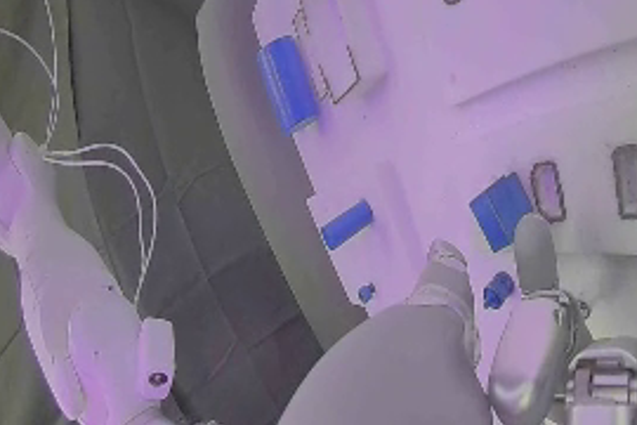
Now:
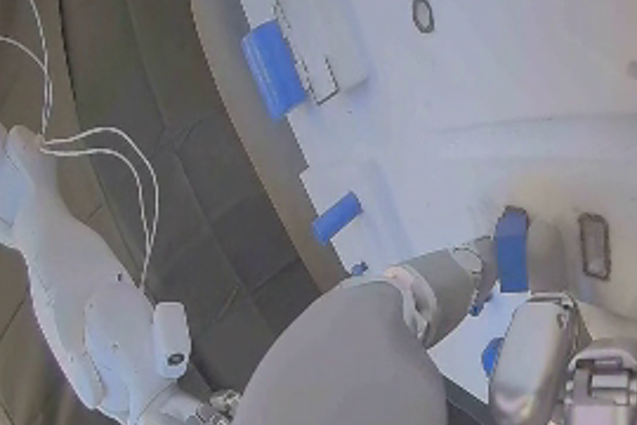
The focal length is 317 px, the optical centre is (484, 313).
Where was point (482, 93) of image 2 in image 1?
[509, 49]
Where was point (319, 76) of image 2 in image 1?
[338, 72]
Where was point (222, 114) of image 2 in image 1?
[224, 169]
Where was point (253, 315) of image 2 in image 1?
[250, 374]
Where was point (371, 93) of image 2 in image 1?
[389, 87]
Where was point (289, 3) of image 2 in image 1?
[311, 6]
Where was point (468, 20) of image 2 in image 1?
out of view
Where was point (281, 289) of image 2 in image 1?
[279, 349]
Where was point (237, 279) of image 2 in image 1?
[234, 336]
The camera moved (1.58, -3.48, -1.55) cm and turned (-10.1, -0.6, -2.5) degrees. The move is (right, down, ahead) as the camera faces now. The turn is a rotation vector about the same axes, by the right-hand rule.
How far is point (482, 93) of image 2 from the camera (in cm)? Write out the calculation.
Same point in image 1: (509, 49)
Lens distortion: too large to triangulate
Depth by eye ≈ 10.8 cm
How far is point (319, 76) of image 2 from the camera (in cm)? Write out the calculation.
Same point in image 1: (338, 72)
Lens distortion: too large to triangulate
Depth by eye ≈ 14.9 cm
